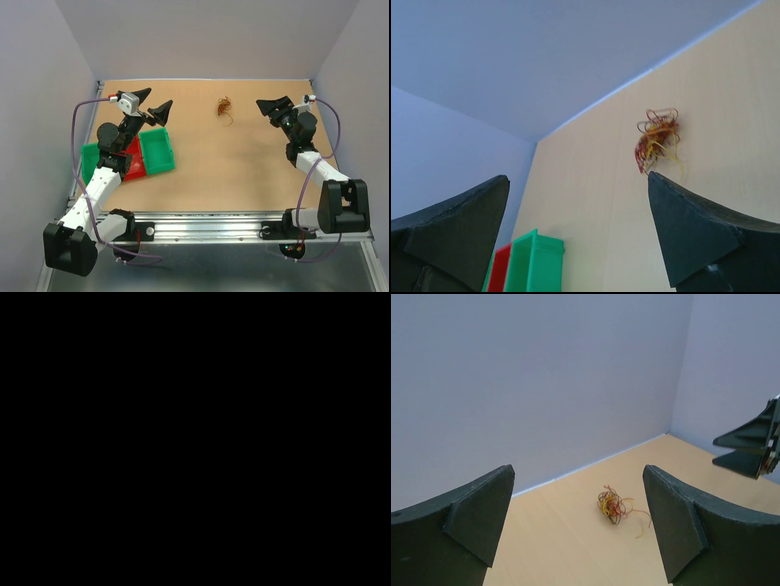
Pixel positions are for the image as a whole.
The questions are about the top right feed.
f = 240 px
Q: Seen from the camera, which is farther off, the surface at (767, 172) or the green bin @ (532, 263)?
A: The green bin @ (532, 263).
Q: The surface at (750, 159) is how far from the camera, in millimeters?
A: 287 millimeters.
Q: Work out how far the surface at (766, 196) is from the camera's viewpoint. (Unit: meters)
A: 0.259 meters.
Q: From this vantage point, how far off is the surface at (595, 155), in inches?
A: 22.6 inches.
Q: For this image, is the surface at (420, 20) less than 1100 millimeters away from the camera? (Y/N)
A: Y.
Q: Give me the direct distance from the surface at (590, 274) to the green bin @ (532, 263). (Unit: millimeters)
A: 120 millimeters.
